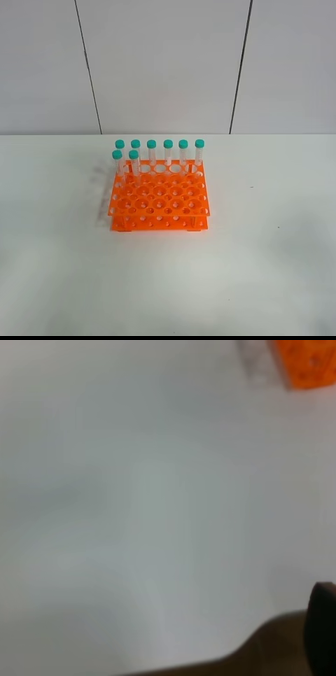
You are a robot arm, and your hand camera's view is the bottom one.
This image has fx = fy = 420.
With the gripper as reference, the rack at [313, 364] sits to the right.
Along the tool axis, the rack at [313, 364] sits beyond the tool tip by 37 centimeters.
